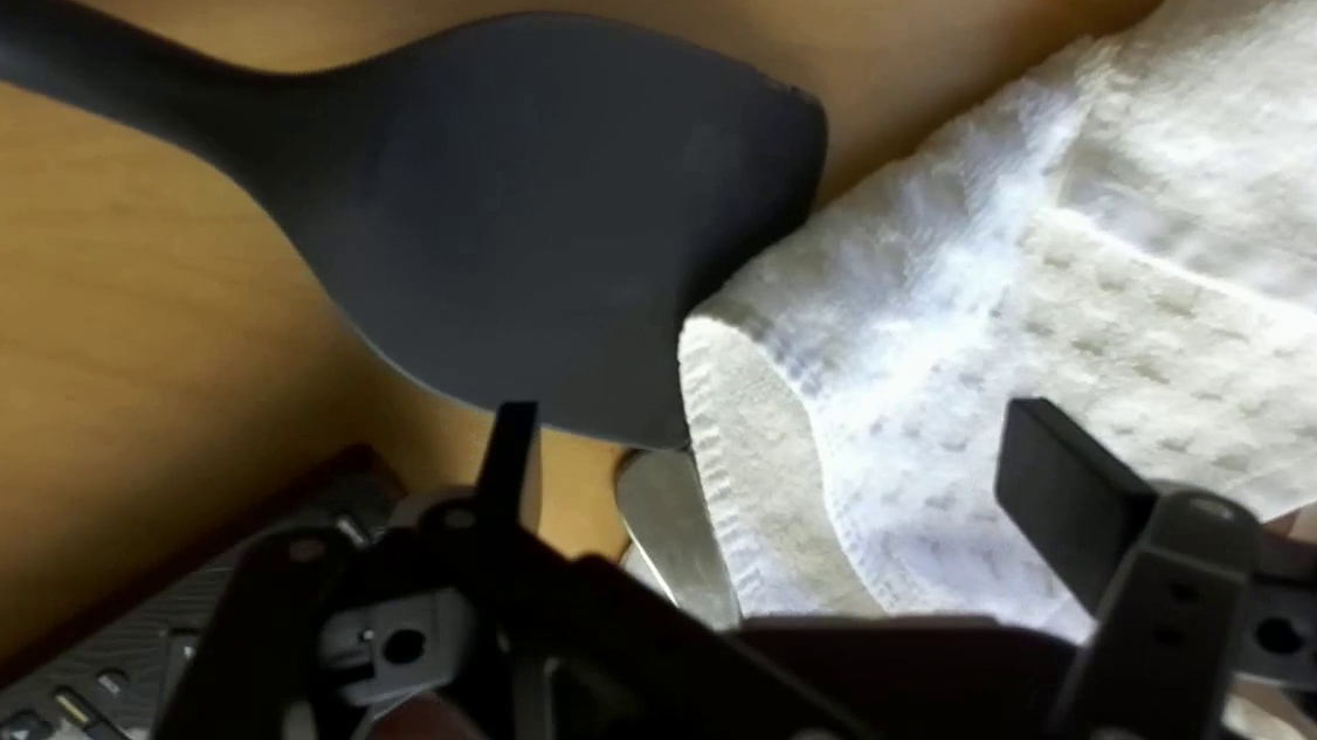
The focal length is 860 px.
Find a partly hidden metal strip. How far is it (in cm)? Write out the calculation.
Position in the image: (675, 517)
Endpoints: (639, 552), (713, 529)
Size in the image = sqrt((713 - 639)^2 + (552 - 529)^2) = 77 px
Actual size ≈ 2.0 cm
Distance = focal length * actual size / size in the image = 860 * 2.0 / 77 = 22.3 cm
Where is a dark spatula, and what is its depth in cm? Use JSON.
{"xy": [547, 214], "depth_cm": 16.9}
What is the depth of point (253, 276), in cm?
18.2
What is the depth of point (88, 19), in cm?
14.1
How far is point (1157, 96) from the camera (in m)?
0.20
